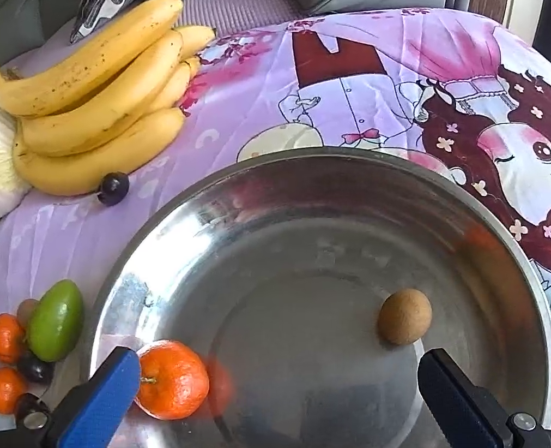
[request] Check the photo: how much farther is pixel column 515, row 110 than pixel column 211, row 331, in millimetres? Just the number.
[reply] 36
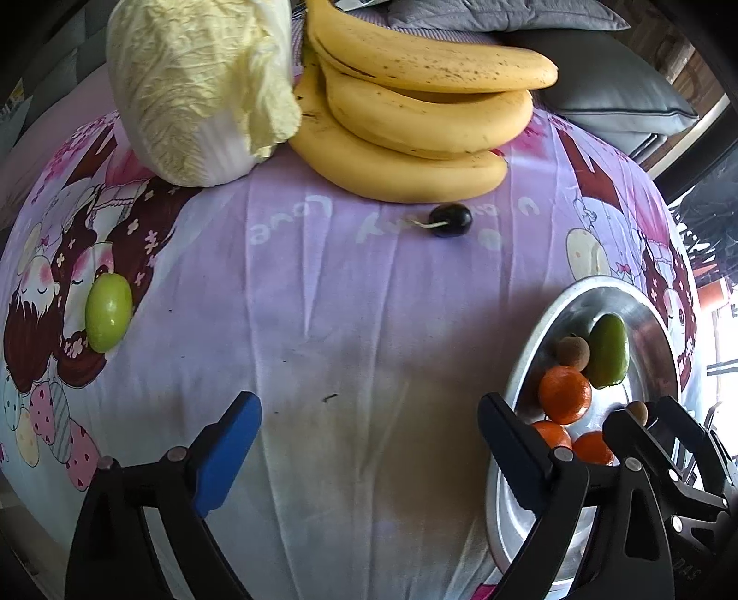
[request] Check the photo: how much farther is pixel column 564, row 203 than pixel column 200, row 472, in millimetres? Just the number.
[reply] 131
